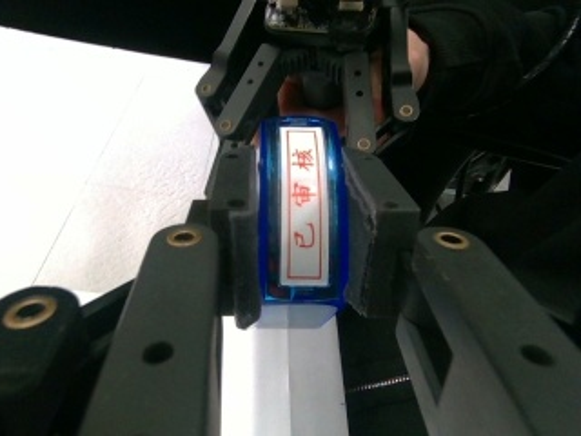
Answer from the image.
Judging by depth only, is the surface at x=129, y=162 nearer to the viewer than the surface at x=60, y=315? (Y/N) N
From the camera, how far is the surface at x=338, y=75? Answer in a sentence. Its depth is about 17.6 centimeters.
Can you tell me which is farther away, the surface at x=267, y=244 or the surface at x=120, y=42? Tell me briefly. Farther: the surface at x=120, y=42
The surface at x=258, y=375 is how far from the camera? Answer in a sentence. It's roughly 23.4 centimeters from the lens.
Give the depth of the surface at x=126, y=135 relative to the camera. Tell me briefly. About 36.2 centimeters from the camera.
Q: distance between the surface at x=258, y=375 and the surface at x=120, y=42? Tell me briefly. About 49.4 centimeters apart.
